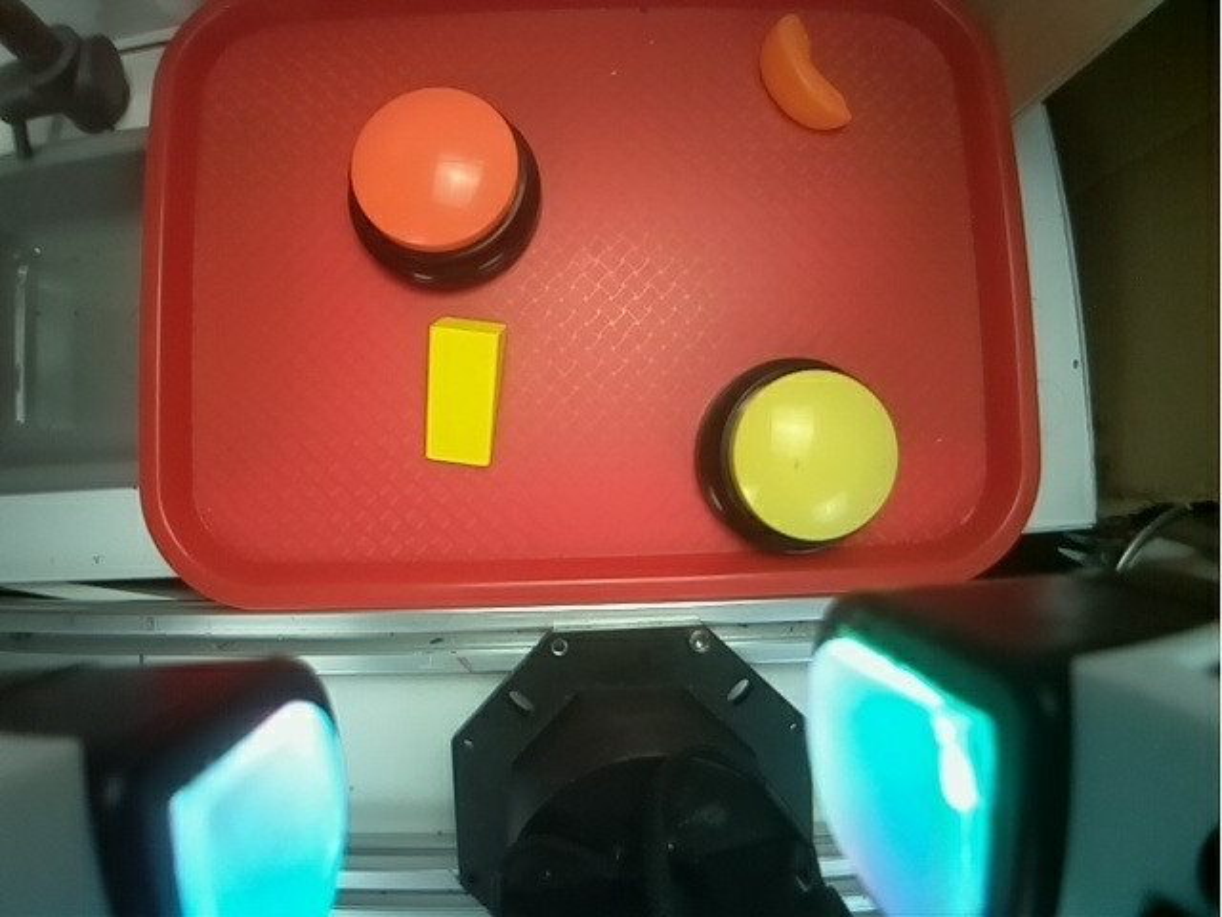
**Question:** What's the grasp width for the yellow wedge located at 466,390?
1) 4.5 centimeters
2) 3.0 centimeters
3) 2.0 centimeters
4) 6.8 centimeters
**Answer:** 2

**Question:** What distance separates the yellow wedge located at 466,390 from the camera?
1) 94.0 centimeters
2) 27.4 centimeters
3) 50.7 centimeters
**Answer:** 2

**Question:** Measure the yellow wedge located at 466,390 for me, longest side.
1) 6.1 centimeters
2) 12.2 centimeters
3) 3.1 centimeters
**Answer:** 1

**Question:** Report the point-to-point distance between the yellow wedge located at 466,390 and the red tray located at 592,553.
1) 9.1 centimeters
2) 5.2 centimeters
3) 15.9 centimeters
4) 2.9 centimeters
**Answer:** 1

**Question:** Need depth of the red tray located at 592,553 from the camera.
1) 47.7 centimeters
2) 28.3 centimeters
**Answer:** 2

